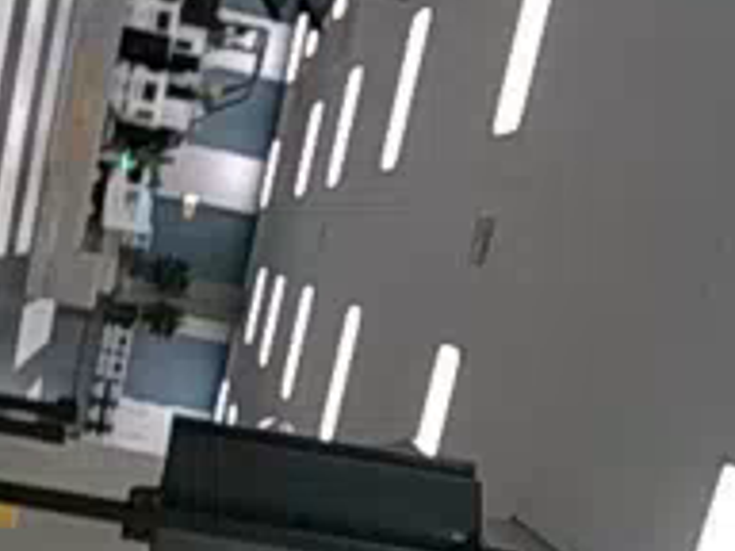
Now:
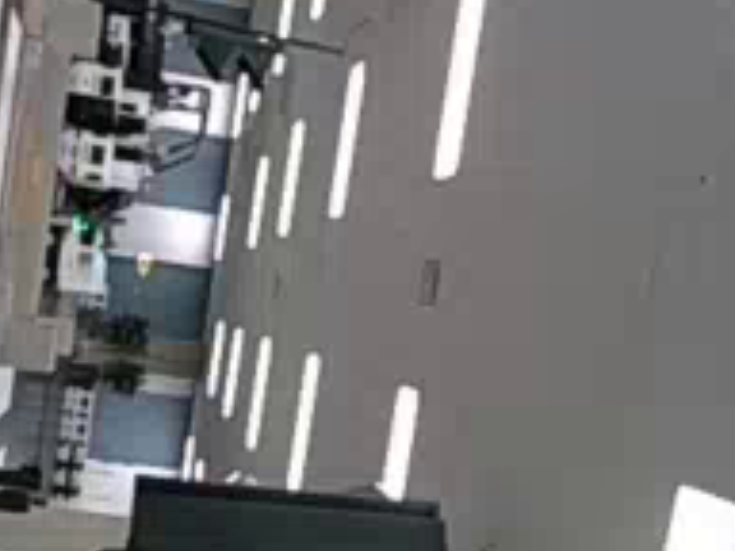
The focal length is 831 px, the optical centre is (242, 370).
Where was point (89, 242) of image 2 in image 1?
[136, 181]
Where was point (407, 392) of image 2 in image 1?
[449, 351]
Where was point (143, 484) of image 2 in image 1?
[179, 424]
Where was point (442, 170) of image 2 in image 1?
[503, 125]
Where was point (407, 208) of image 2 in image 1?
[464, 163]
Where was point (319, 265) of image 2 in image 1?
[368, 217]
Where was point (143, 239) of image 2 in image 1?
[190, 180]
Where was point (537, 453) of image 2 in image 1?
[578, 421]
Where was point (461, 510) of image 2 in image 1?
[497, 473]
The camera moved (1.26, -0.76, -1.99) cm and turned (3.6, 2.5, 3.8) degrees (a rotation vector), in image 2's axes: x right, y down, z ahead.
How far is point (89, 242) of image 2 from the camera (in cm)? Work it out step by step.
Same point in image 1: (136, 181)
Lens distortion: small
Corrected for the turn = (136, 181) rotated by (-3.6, -2.5, -3.8) degrees = (90, 243)
Disparity in x = 90 - 89 = 1 px, too small to triangulate
Depth: about 856.2 cm
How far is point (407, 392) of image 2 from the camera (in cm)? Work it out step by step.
Same point in image 1: (449, 351)
Lens distortion: small
Corrected for the turn = (449, 351) rotated by (-3.6, -2.5, -3.8) degrees = (411, 391)
Disparity in x = 411 - 407 = 4 px, too small to triangulate
Depth: about 440.5 cm
